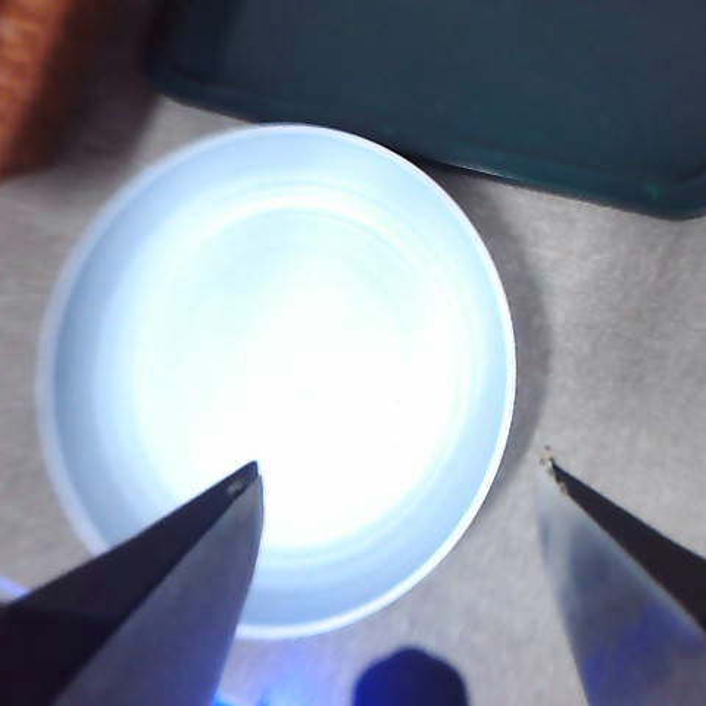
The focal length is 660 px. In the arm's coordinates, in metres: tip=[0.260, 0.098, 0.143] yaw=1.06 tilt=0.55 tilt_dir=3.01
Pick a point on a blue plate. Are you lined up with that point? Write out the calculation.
Blue plate: at (278, 369)
Spot straight below the gripper: (469, 462)
Error right in the picture ≈ -0.081 m
Error up in the picture ≈ 0.037 m
Picture right, in the arm's axes = (cos(yaw), sin(yaw)) = (cos(1.06), sin(1.06)) = (0.489, 0.872)
Picture up, in the arm's axes = (-sin(yaw), cos(yaw)) = (-0.872, 0.489)
Move = error right × picture right + error up × picture up = -0.081 × (0.489, 0.872) + 0.037 × (-0.872, 0.489) = (-0.072, -0.053) m
New position = tip + move = (0.260, 0.098) + (-0.072, -0.053) = (0.188, 0.045) m
Distance to move = √((-0.072)² + (-0.053)²) = 0.089 m
Lined up (within 0.02 m)? 0.089 ≥ 0.02, so no
